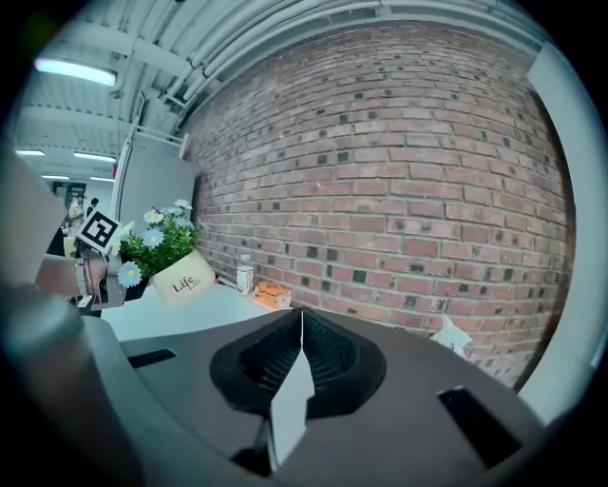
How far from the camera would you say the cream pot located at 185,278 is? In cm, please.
21.5
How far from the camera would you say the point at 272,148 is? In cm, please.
60.7
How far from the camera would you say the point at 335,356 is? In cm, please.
6.8
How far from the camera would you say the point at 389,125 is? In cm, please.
37.2
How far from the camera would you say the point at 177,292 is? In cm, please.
20.1
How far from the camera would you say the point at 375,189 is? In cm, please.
41.7
